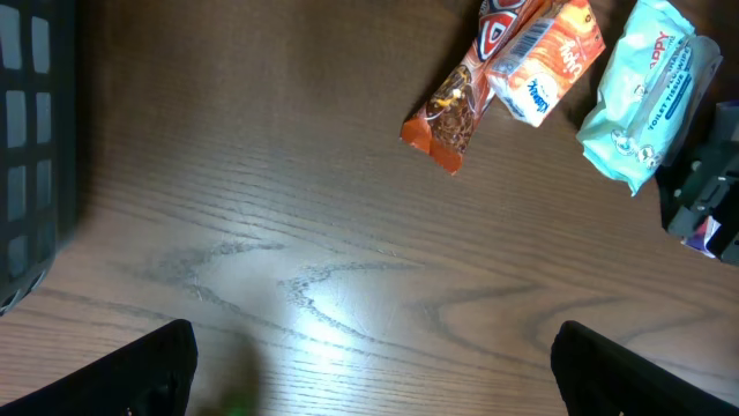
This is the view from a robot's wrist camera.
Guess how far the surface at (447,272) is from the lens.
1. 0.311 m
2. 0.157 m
1
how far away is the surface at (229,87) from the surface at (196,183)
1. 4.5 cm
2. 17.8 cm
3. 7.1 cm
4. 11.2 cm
3
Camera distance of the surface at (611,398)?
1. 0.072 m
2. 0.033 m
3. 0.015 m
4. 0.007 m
1
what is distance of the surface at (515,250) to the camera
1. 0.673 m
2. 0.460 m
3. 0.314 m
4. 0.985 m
3
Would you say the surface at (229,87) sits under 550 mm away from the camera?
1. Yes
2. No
1
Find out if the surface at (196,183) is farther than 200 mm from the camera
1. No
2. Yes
2
